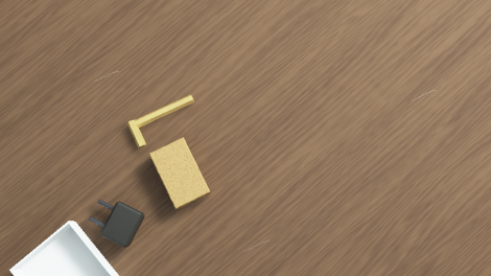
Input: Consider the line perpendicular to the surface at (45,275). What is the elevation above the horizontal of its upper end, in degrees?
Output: 90 degrees.
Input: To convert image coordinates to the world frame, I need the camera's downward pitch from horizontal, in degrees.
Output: 79 degrees.
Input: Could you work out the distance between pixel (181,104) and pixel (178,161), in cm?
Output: 6.2 centimetres.
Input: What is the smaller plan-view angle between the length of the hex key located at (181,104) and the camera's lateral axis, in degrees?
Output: 26 degrees.
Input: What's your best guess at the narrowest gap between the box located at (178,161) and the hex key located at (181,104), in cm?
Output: 1.3 centimetres.
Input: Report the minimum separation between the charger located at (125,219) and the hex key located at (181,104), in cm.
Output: 5.7 centimetres.
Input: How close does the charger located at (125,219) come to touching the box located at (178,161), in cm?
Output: 3.1 centimetres.
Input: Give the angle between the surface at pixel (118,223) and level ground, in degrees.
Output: 0 degrees.
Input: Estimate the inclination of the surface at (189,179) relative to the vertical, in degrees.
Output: 90 degrees.
